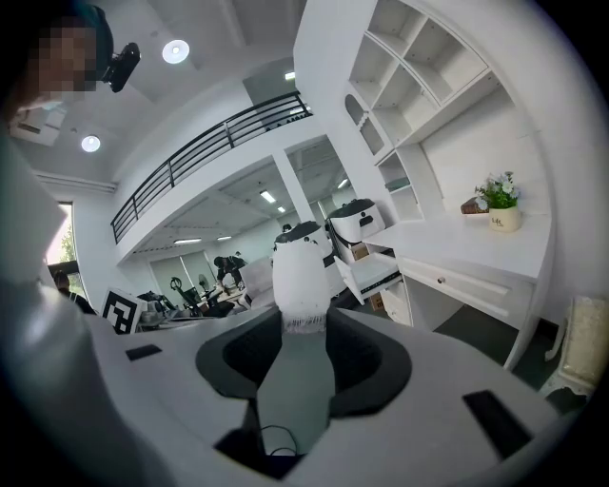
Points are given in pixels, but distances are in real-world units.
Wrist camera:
line length pixel (x=380, y=254) to pixel (x=302, y=204) ... 1.5 m.
farther of pixel (x=427, y=169) and pixel (x=371, y=332) ... Pixel (x=427, y=169).
pixel (x=232, y=195) depth (from camera) ... 3.4 m.
estimated depth of pixel (x=302, y=204) ... 2.2 m.
pixel (x=223, y=148) depth (from camera) ... 2.3 m.
